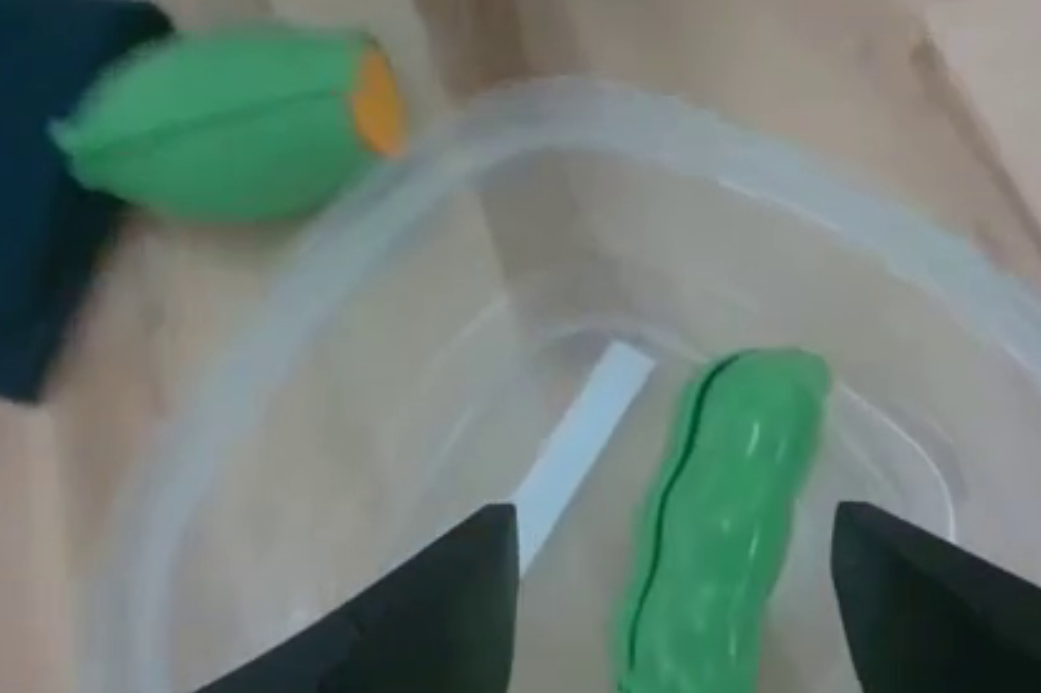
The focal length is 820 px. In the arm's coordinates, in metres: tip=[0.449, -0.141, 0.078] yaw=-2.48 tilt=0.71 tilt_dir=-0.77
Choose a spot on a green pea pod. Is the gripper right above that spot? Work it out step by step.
Green pea pod: pixel (722, 548)
Where the gripper would land: (686, 576)
Gap right in the picture ~ 0.006 m
Gap up in the picture ~ 0.005 m
Picture right, in the arm's axes = (cos(yaw), sin(yaw)) = (cos(-2.48), sin(-2.48)) = (-0.789, -0.614)
Picture up, in the arm's axes = (-sin(yaw), cos(yaw)) = (0.614, -0.789)
Move = gap right * picture right + gap up * picture up = 0.006 * (-0.789, -0.614) + 0.005 * (0.614, -0.789) = (-0.002, -0.008) m
Goal = tip + move = (0.449, -0.141) + (-0.002, -0.008) = (0.447, -0.149) m
Distance to move = sqrt((-0.002)**2 + (-0.008)**2) = 0.008 m
Lined up (within 0.02 m)? 0.008 < 0.02, so yes
